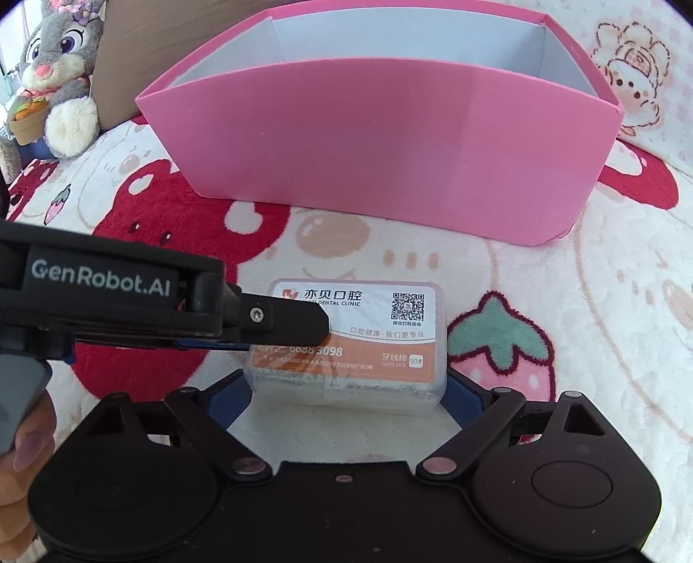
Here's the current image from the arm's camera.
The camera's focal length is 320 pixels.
is the spot at pixel (403, 385) behind the spot at pixel (324, 196) depth-wise No.
Locate the pink storage box with one point. (381, 143)
